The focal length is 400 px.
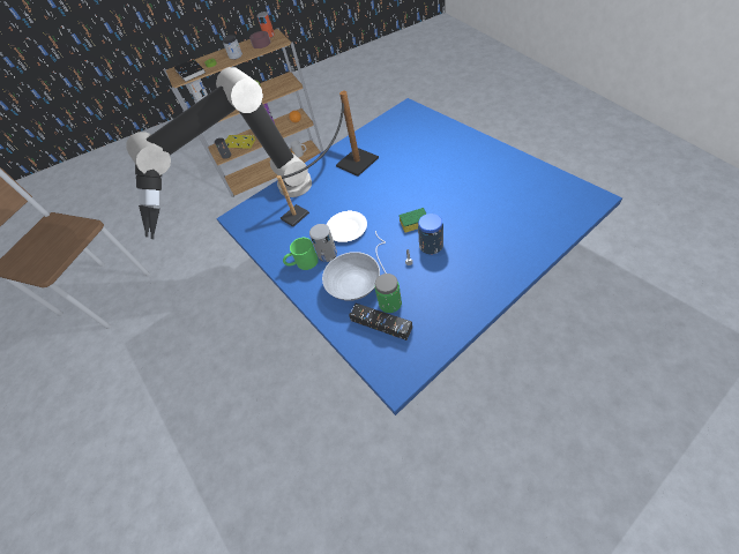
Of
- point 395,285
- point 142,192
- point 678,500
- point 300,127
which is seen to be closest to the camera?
point 395,285

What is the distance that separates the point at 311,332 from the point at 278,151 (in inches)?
39.28

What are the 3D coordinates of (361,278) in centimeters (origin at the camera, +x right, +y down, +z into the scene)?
(-2.4, 0.5, 127.2)

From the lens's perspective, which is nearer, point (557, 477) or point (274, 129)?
point (274, 129)

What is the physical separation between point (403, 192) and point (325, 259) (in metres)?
0.408

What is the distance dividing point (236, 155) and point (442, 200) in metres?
1.761

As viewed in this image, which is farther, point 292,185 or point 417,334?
point 292,185

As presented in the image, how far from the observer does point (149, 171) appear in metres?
1.270

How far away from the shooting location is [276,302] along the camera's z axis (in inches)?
87.87

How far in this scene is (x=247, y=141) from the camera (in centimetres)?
266.4

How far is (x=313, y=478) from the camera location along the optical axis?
5.482 feet

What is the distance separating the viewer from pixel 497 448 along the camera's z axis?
1.638 m

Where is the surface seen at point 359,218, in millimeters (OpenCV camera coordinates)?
(-35, -207, 1420)

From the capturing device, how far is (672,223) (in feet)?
7.097

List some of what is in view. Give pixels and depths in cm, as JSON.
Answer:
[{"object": "jar", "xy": [431, 233], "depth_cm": 121.4}, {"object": "bowl", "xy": [351, 276], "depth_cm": 128.4}, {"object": "mug", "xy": [305, 259], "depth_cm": 128.8}, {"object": "can", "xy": [323, 242], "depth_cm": 126.0}]

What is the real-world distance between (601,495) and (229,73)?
194.1 cm

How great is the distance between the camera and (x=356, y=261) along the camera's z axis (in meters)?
1.287

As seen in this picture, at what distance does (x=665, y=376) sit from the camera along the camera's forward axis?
1706 mm
